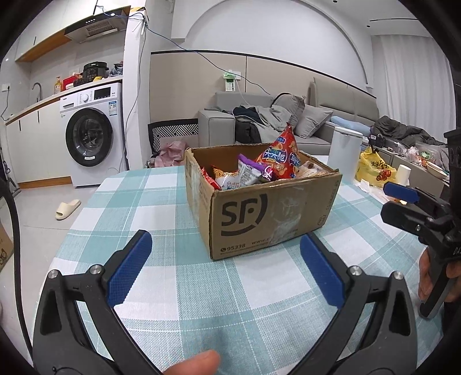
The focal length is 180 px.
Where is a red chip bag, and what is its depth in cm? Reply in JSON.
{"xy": [282, 155], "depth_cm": 31.6}
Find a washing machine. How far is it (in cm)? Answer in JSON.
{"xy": [92, 117], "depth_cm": 136.2}
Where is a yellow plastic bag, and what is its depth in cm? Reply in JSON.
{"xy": [373, 170], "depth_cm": 82.3}
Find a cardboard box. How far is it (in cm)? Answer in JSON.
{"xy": [242, 220], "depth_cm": 25.8}
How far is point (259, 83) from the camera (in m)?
2.294
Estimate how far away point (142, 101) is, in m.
1.769
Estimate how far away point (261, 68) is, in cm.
220.3
